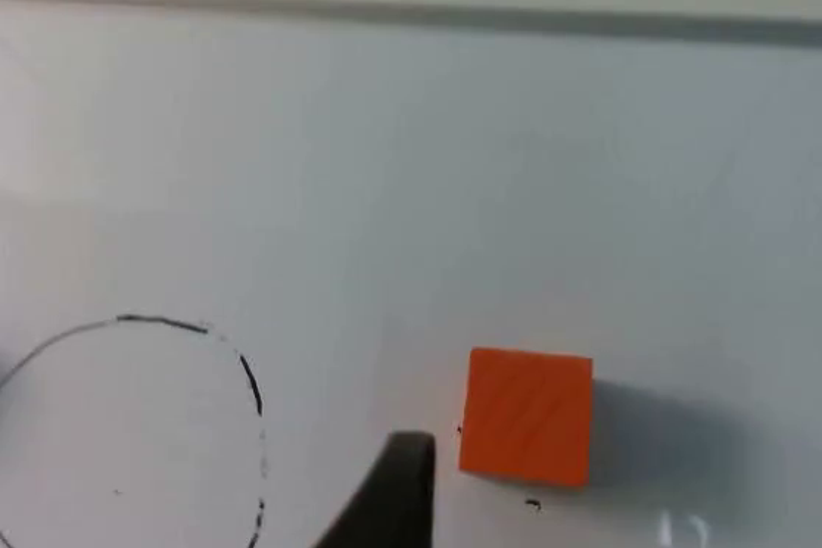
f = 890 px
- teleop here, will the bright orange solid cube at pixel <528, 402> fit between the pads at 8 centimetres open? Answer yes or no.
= yes
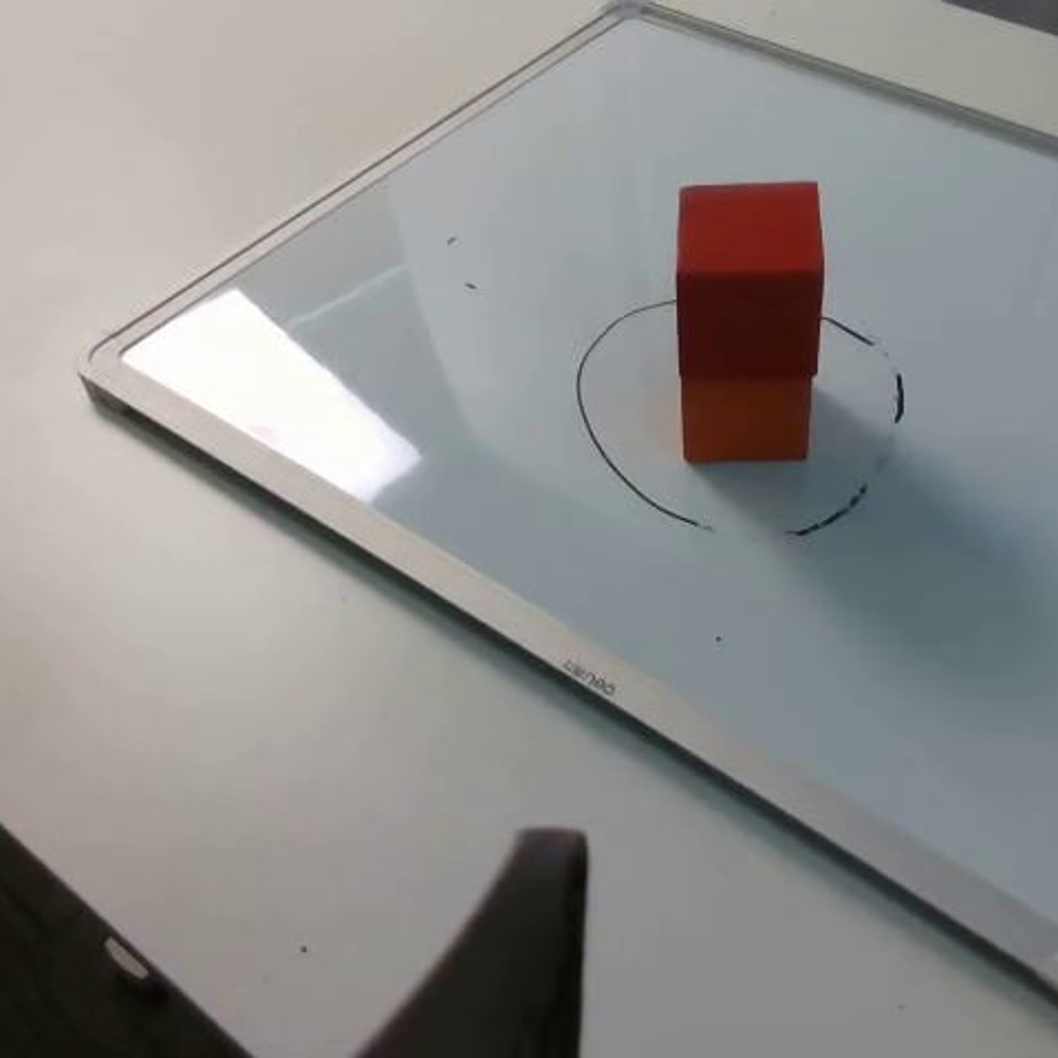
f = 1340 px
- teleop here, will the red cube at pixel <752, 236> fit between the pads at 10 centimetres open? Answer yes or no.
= yes
